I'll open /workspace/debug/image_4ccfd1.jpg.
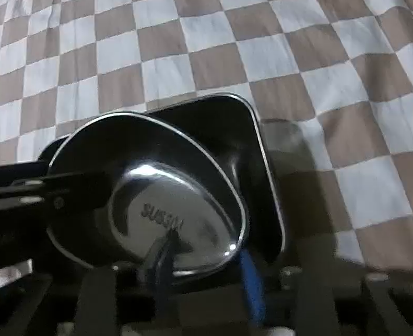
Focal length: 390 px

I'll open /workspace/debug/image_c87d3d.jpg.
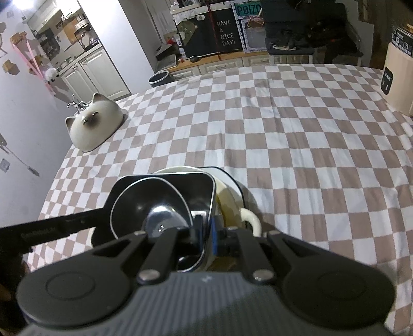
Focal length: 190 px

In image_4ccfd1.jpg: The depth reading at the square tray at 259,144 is 19.9 cm.
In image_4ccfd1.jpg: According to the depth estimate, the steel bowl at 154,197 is 19.9 cm from the camera.
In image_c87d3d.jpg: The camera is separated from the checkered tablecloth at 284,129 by 35.4 cm.
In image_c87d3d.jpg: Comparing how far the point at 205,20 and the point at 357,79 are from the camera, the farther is the point at 205,20.
